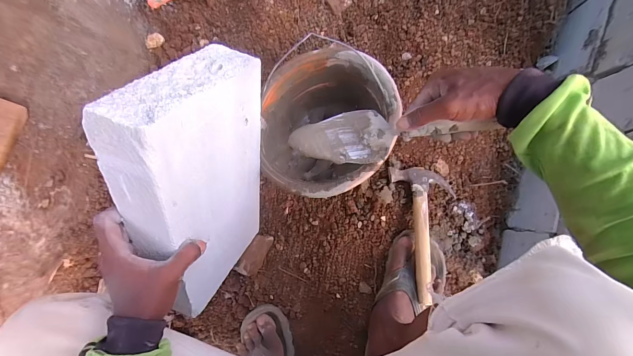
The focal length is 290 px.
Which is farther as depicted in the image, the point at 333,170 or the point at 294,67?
the point at 333,170

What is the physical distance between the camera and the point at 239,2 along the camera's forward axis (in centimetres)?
77.0

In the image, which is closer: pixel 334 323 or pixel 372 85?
pixel 372 85

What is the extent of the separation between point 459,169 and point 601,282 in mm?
451

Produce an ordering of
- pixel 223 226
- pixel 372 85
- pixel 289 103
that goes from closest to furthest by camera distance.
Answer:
pixel 223 226 → pixel 372 85 → pixel 289 103

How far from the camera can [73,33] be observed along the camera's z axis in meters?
0.785

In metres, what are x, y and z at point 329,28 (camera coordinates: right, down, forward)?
(0.033, -0.368, 0.724)

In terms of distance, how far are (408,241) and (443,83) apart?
0.326 m

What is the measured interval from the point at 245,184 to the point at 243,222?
80 millimetres

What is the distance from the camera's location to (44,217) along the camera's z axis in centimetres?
77.2

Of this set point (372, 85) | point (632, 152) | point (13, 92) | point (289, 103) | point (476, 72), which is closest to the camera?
point (632, 152)

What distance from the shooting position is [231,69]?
35.2cm

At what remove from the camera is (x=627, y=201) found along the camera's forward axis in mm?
250

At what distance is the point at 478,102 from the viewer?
314 millimetres

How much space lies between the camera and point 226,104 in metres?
0.351

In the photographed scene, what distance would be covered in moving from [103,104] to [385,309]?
50.7 cm

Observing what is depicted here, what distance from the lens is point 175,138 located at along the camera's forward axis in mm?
283

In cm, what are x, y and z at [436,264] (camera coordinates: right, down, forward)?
(23.0, 16.7, 56.6)

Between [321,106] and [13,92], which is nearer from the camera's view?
[321,106]

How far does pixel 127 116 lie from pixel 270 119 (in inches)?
12.42

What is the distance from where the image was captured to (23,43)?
2.512ft

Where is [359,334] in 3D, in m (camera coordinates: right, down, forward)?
(0.084, 0.305, 0.572)

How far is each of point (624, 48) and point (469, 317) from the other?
69.2 centimetres
